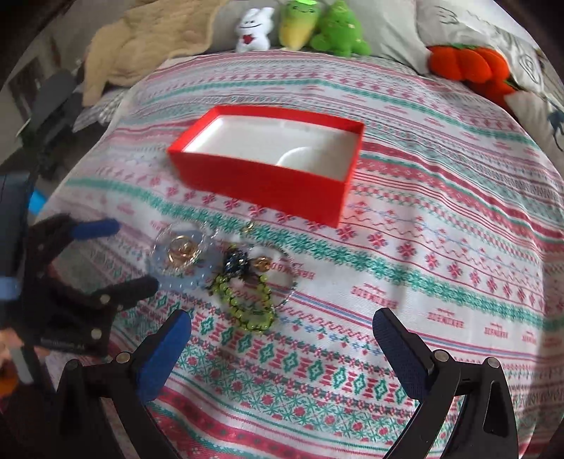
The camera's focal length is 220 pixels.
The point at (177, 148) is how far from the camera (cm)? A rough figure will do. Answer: 19 cm
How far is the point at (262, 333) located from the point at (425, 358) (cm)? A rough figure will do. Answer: 11 cm
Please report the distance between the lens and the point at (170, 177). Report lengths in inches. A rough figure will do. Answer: 9 in
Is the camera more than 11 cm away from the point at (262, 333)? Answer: yes
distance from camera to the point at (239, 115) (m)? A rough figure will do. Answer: 0.22 m
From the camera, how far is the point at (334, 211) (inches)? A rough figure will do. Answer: 7 in
